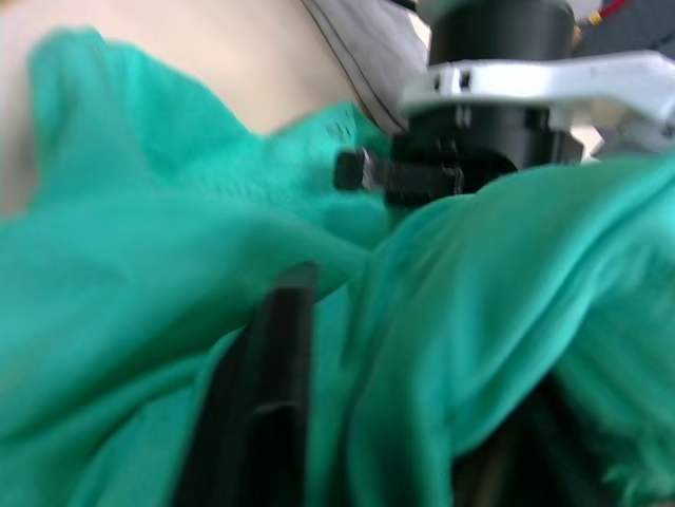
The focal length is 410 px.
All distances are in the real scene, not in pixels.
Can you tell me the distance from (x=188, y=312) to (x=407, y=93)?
4.33 inches

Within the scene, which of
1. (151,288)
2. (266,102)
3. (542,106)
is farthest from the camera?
(266,102)

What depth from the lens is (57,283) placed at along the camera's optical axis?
0.266 ft

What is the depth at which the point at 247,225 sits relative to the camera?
10.7 centimetres

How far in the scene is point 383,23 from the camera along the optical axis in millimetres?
244

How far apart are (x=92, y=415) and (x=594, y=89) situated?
14.4cm

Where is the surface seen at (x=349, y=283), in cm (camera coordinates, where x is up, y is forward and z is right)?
(-0.7, 9.0, 0.3)

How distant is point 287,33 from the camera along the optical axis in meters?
0.205

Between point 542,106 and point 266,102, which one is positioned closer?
point 542,106

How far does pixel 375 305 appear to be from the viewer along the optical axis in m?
0.078

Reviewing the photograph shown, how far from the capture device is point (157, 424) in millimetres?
71

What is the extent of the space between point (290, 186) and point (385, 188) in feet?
0.128

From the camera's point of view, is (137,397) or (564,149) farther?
(564,149)

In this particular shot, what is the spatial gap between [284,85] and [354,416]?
0.163 metres

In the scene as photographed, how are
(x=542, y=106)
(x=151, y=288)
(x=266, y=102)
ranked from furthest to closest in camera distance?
1. (x=266, y=102)
2. (x=542, y=106)
3. (x=151, y=288)

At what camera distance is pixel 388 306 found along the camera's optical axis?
77mm

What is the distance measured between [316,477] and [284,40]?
19.8 centimetres

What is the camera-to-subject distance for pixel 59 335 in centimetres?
7.6

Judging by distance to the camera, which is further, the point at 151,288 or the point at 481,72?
the point at 481,72

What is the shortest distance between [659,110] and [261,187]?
117mm

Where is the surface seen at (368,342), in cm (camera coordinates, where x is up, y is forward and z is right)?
(-1.6, 7.2, 0.5)

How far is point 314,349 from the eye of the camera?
69mm

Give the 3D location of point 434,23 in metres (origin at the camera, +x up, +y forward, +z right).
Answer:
(0.087, 0.156, 0.037)
